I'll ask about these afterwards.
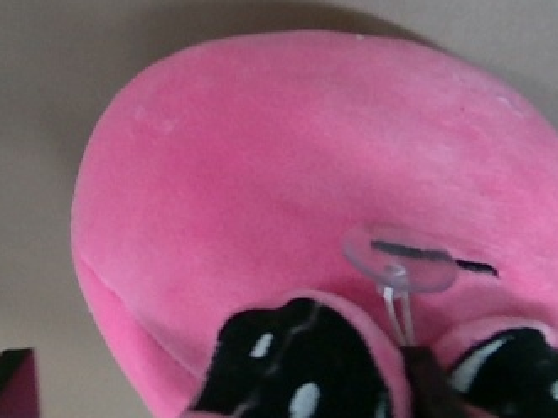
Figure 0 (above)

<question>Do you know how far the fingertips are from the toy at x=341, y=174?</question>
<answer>about 6.2cm</answer>
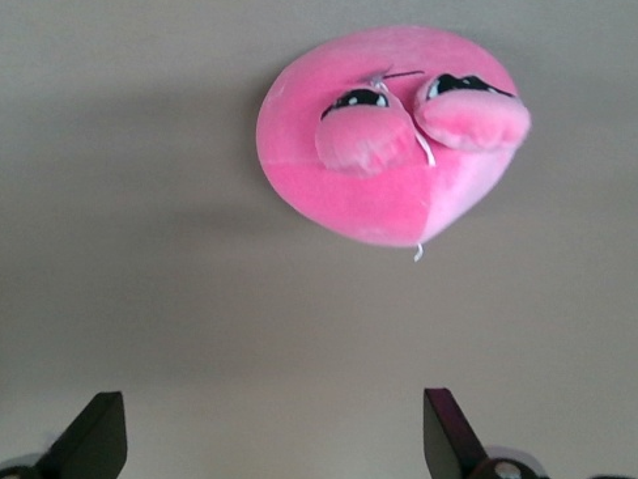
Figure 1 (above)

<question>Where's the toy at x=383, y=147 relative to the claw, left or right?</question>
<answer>right</answer>
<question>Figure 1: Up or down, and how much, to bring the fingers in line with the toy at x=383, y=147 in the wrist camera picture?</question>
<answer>8.2cm up</answer>
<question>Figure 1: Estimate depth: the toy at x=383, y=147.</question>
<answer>about 24.4cm</answer>
